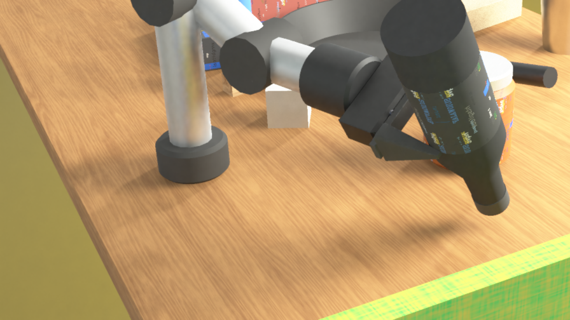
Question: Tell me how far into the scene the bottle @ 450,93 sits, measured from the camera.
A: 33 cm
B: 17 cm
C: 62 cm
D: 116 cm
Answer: C

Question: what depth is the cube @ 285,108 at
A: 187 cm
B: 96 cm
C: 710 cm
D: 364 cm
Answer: B

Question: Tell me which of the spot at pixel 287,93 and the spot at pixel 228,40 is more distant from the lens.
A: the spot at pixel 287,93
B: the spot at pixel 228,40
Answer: A

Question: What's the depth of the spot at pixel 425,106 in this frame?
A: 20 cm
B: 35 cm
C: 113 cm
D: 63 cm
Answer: D

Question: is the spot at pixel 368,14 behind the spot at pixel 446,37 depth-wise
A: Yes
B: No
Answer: A

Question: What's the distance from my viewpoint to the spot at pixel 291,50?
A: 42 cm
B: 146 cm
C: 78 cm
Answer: C

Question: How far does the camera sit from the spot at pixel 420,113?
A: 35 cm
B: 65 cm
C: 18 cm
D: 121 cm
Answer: B

